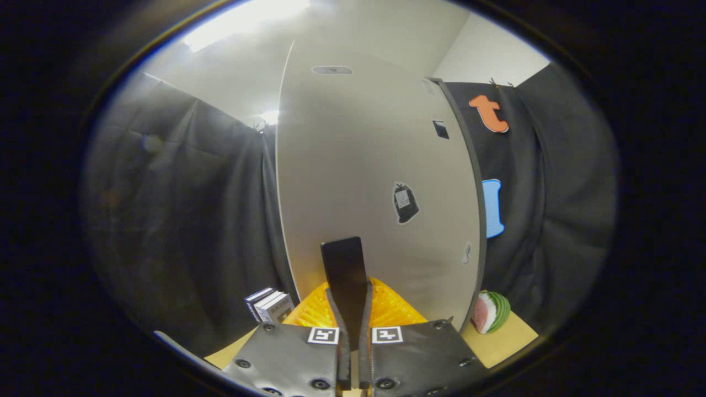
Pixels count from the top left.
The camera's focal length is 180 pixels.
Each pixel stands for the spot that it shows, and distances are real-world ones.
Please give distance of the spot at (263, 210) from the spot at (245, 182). 232 millimetres
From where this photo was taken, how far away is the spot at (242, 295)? 668 millimetres
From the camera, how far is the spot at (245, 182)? 928 millimetres
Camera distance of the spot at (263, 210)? 1039 millimetres
